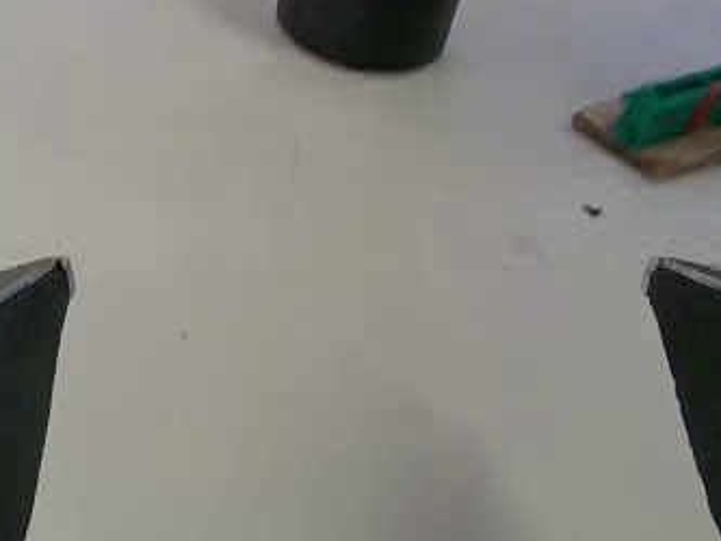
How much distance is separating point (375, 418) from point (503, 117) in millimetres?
106

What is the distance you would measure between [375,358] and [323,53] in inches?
3.99

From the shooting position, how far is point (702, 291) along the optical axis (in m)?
0.094

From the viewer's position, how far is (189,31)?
0.217m

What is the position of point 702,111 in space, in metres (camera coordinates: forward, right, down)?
(0.218, 0.085, -0.040)

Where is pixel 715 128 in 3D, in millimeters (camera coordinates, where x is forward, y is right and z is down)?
(225, 91, -37)

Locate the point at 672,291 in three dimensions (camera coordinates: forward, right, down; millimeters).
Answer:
(101, 36, 2)

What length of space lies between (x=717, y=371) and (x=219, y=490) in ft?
0.225

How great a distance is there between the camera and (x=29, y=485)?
86mm

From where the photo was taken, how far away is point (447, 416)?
0.141 metres

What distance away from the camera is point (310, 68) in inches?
8.52

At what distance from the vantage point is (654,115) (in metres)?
0.208

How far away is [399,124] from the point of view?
8.08 inches

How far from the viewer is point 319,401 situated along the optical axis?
138 millimetres

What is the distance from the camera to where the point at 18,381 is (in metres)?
0.082
